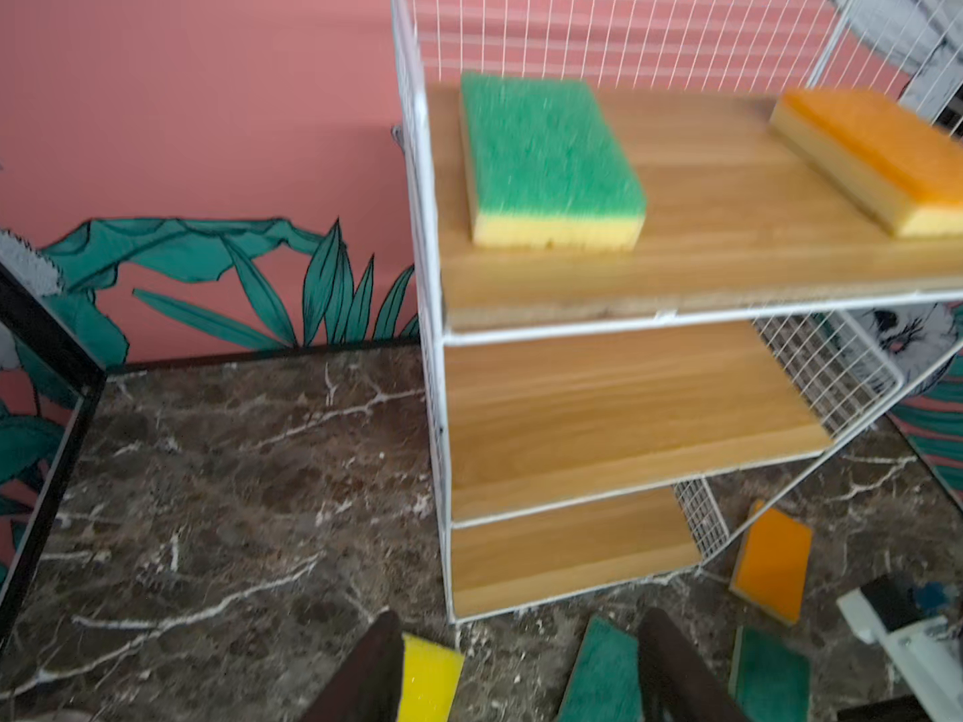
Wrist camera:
What's the distance between the gripper's fingertips and the green sponge at pixel (554, 191)? [cm] Roughly is fine. Number only.
15
